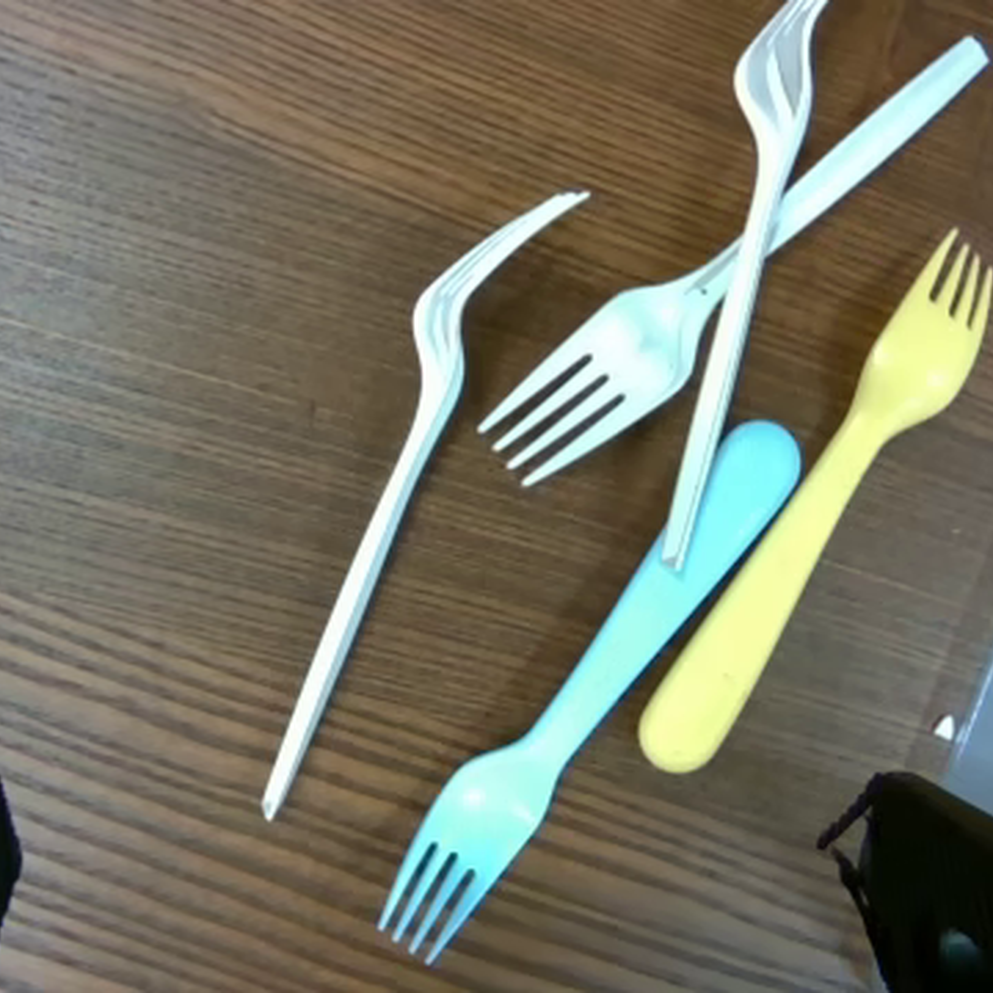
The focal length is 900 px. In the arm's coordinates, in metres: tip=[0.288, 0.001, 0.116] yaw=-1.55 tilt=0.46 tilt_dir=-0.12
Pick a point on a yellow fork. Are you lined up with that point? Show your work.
Yellow fork: at (817, 525)
Where the gripper would land: (401, 630)
Error right in the picture ≈ 0.107 m
Error up in the picture ≈ 0.027 m
Picture right, in the arm's axes = (cos(yaw), sin(yaw)) = (cos(-1.55), sin(-1.55)) = (0.021, -1.000)
Picture up, in the arm's axes = (-sin(yaw), cos(yaw)) = (1.000, 0.021)
Move = error right × picture right + error up × picture up = 0.107 × (0.021, -1.000) + 0.027 × (1.000, 0.021) = (0.029, -0.106) m
New position = tip + move = (0.288, 0.001) + (0.029, -0.106) = (0.317, -0.105) m
Length of the move = √(0.029² + (-0.106)²) = 0.110 m
Lined up (within 0.02 m)? 0.110 ≥ 0.02, so no
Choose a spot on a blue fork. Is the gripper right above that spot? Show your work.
Blue fork: at (622, 663)
Where the gripper would land: (401, 630)
Error right in the picture ≈ 0.054 m
Error up in the picture ≈ -0.007 m
Picture right, in the arm's axes = (cos(yaw), sin(yaw)) = (cos(-1.55), sin(-1.55)) = (0.021, -1.000)
Picture up, in the arm's axes = (-sin(yaw), cos(yaw)) = (1.000, 0.021)
Move = error right × picture right + error up × picture up = 0.054 × (0.021, -1.000) + (-0.007) × (1.000, 0.021) = (-0.006, -0.054) m
New position = tip + move = (0.288, 0.001) + (-0.006, -0.054) = (0.282, -0.053) m
Length of the move = √((-0.006)² + (-0.054)²) = 0.054 m
Lined up (within 0.02 m)? 0.054 ≥ 0.02, so no
